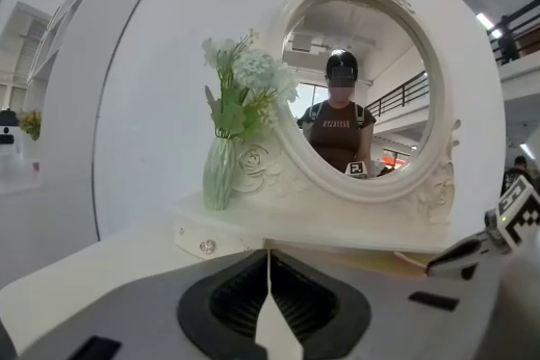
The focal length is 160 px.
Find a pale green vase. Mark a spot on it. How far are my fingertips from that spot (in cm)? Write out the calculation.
Where the fingertips would meet: at (276, 242), depth ≈ 11.0 cm
Pale green vase: at (221, 159), depth ≈ 24.7 cm
Ahead = object depth − fingertip depth = 24.7 − 11.0 = 13.7 cm
Right of the fingertips ≈ -8.0 cm
Down from the fingertips ≈ -7.1 cm
Distance = √(ahead² + right² + down²) = √(13.7² + (-8.0)² + (-7.1)²) = 17.4 cm
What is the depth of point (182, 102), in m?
0.399
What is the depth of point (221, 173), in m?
0.248
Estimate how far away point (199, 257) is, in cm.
24.6
